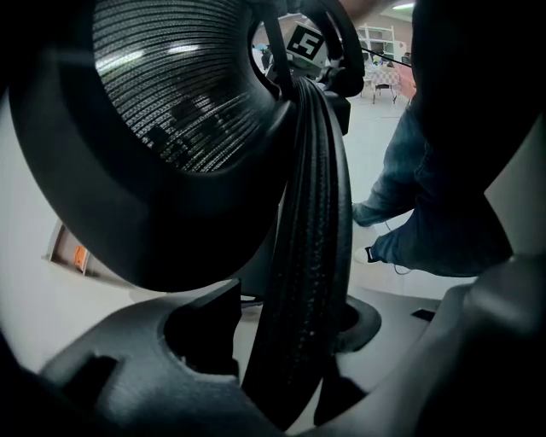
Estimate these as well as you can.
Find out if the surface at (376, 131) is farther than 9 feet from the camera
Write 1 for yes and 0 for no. 0
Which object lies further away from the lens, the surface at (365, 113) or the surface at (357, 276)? the surface at (365, 113)
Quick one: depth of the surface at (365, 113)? roughly 5.3 feet
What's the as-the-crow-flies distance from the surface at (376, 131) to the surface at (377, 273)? roughly 6.2 feet
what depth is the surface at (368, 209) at roughly 2.5 feet
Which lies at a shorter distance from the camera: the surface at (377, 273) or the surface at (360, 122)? the surface at (377, 273)
